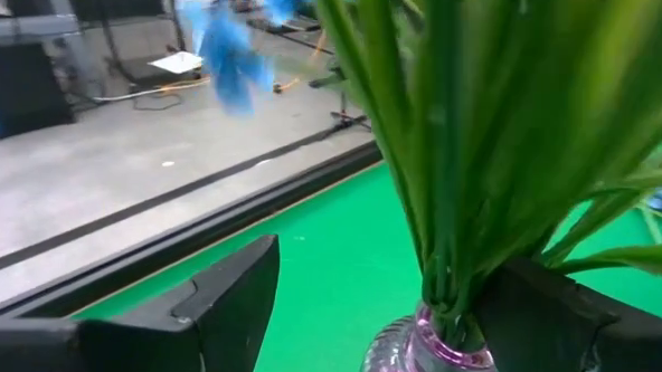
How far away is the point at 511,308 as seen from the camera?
8.5 cm

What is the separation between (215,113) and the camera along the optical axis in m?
2.388

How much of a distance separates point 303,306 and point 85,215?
5.461ft

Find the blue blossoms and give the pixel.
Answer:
[226,51]

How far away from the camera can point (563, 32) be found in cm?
6.0

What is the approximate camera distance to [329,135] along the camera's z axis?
7.191 ft

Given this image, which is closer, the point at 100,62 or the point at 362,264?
the point at 362,264

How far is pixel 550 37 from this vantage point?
61mm

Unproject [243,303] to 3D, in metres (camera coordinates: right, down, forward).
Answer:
(-0.021, 0.028, 0.085)

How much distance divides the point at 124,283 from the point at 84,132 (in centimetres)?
227.9

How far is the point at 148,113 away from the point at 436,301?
8.556 ft

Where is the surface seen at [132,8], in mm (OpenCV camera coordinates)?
(-1389, -1246, 2552)

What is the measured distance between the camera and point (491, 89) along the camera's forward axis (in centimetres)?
6.7

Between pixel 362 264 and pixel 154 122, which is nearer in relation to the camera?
pixel 362 264

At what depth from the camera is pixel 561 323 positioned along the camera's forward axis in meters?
0.072

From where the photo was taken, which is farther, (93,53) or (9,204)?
(93,53)

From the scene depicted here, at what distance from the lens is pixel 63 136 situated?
2.084 meters

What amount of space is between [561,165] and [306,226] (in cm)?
28.0
